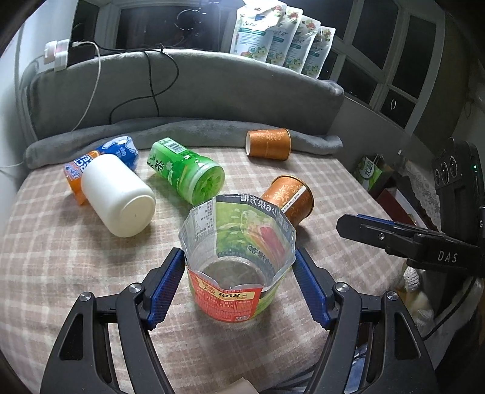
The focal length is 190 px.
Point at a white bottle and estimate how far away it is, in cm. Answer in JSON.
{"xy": [118, 193], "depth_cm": 15.7}
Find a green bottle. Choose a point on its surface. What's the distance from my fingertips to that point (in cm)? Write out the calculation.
Where the fingertips would meet: pixel (238, 250), depth ≈ 13.1 cm
Green bottle: pixel (185, 172), depth ≈ 21.9 cm
Ahead = object depth - fingertip depth = 21.9 - 13.1 = 8.8 cm
Right of the fingertips ≈ -6.5 cm
Down from the fingertips ≈ -7.0 cm
Total distance = √(ahead² + right² + down²) = √(8.8² + (-6.5)² + (-7.0)²) = 13.0 cm
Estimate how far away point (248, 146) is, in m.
0.364
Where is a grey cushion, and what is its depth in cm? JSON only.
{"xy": [182, 90], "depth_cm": 30.6}
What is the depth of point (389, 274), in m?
0.230
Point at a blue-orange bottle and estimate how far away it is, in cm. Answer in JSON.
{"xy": [120, 148], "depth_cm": 22.2}
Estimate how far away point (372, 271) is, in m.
0.230
